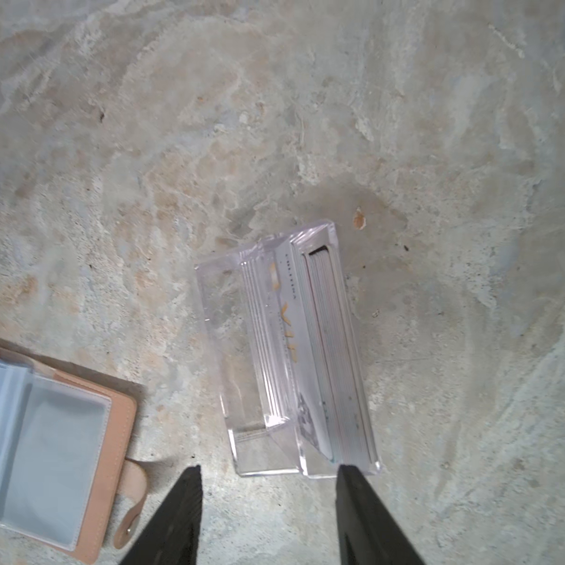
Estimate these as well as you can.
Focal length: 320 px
Question: A tight bounding box around the dark page seen at (54, 455) must grow to also include the credit cards seen at (336, 352). Which side edge has to be pushed outward, the left or right one?
Options: left | right
Answer: right

Question: If the credit cards seen at (336, 352) tows the dark page seen at (54, 455) behind it, which way is the pair heading in the image, right or left?
Options: left | right
Answer: right

Question: First claim: the credit cards seen at (336, 352) is closer to the camera than the dark page seen at (54, 455). Second claim: the dark page seen at (54, 455) is closer to the camera than the credit cards seen at (336, 352). Which should be accepted, the first claim or the second claim?
Options: the first claim | the second claim
Answer: the first claim

